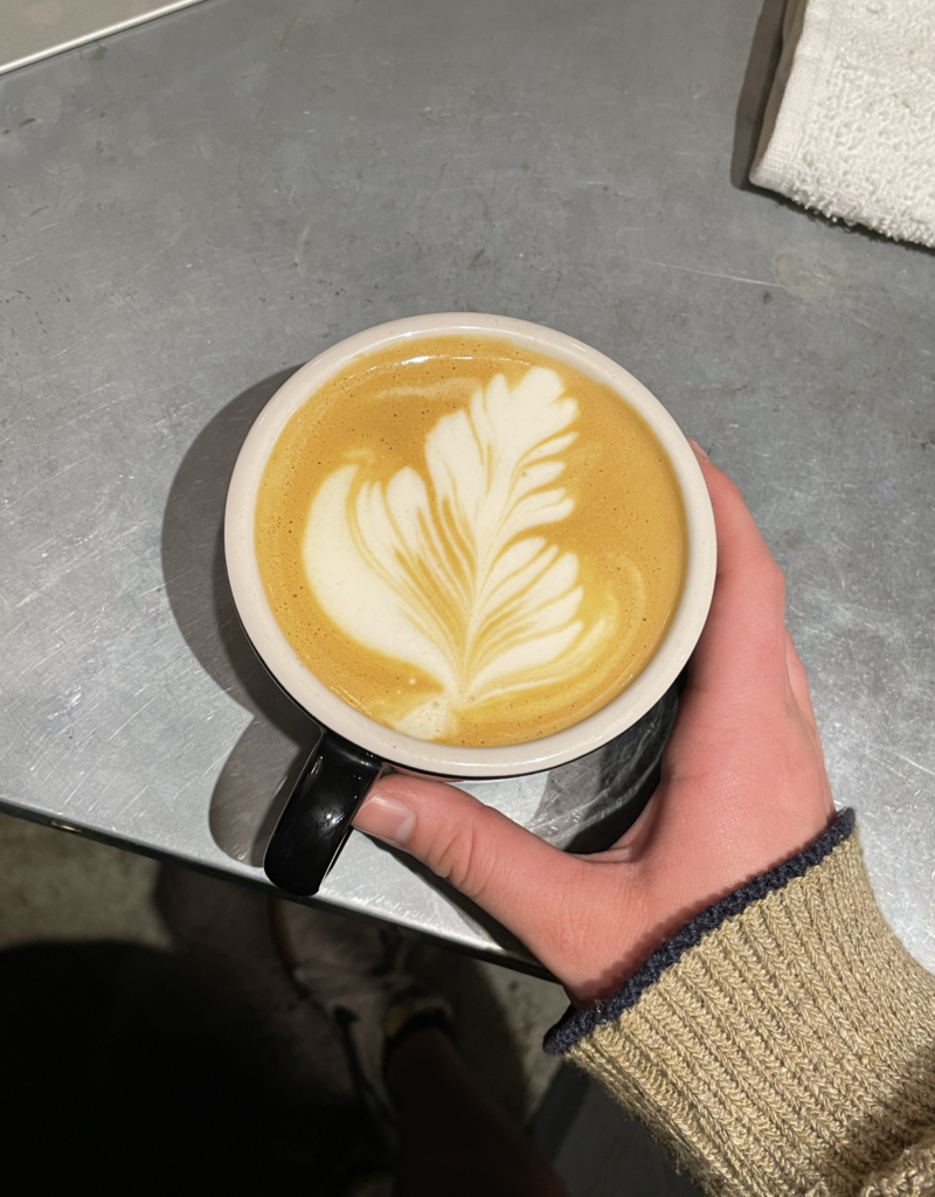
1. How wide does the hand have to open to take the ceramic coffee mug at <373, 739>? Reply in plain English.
Edge to edge, the ceramic coffee mug at <373, 739> spans 8.9cm.
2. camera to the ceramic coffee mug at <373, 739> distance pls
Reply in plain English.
Seen from the camera, the ceramic coffee mug at <373, 739> lies at a depth of 22.3cm.
